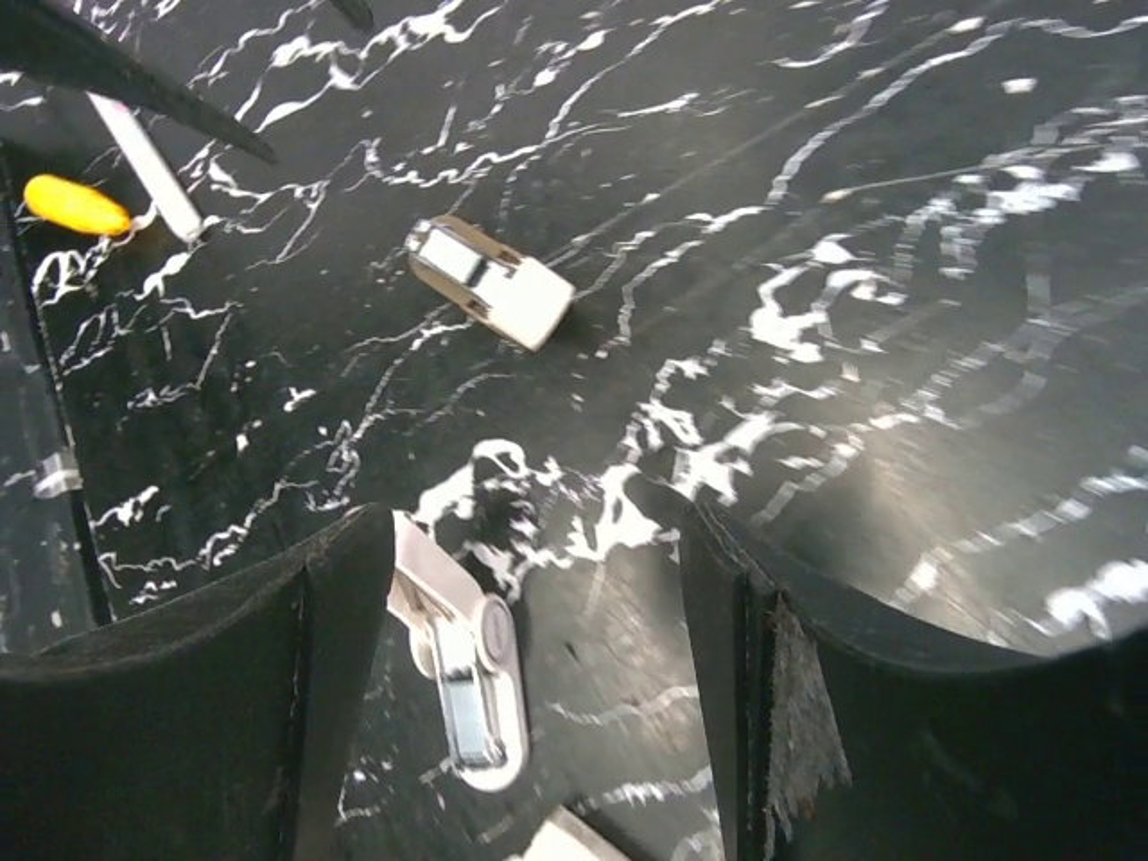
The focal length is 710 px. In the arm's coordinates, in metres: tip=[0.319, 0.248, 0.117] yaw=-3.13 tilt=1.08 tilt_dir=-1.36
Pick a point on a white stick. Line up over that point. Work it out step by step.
White stick: at (140, 153)
Where the gripper would land: (645, 529)
Offset right in the image: about -0.242 m
Offset up in the image: about 0.182 m
Image right, in the arm's axes = (cos(yaw), sin(yaw)) = (cos(-3.13), sin(-3.13)) = (-1.000, -0.012)
Image up, in the arm's axes = (-sin(yaw), cos(yaw)) = (0.012, -1.000)
Move = offset right * image right + offset up * image up = -0.242 * (-1.000, -0.012) + 0.182 * (0.012, -1.000) = (0.244, -0.179) m
New position = tip + move = (0.319, 0.248) + (0.244, -0.179) = (0.563, 0.069) m
Length of the move = sqrt(0.244^2 + (-0.179)^2) = 0.303 m
Lined up already (within 0.02 m)? 0.303 >= 0.02, so no
